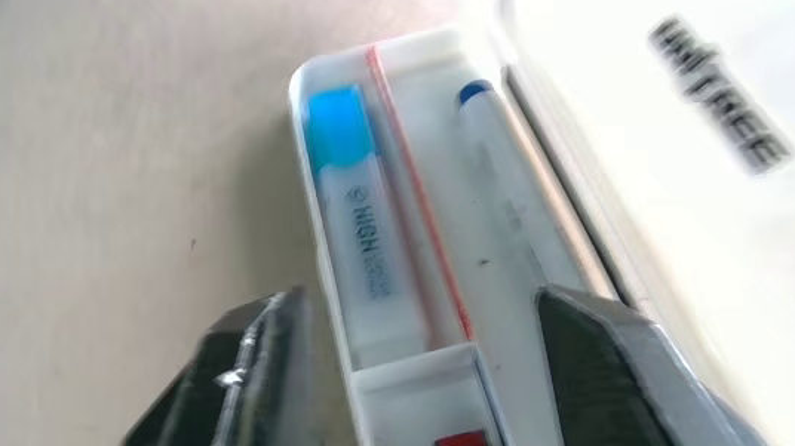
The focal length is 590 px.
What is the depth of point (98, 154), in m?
0.256
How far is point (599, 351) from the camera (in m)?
0.075
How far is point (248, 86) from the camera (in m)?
0.264
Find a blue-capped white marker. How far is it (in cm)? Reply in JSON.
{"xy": [384, 319], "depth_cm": 18.1}
